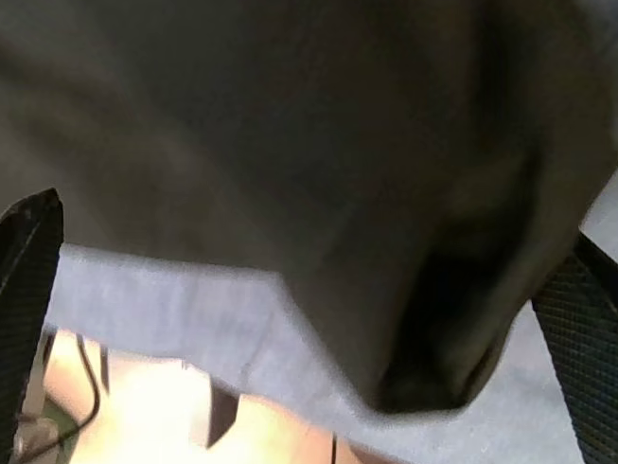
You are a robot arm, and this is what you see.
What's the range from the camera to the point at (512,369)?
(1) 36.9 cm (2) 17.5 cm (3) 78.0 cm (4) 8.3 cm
(2)
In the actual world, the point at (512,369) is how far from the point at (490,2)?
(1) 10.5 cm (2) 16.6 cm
(1)
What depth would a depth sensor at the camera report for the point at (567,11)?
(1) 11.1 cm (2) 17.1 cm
(1)
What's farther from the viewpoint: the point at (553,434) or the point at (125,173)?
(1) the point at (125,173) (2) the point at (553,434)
(2)
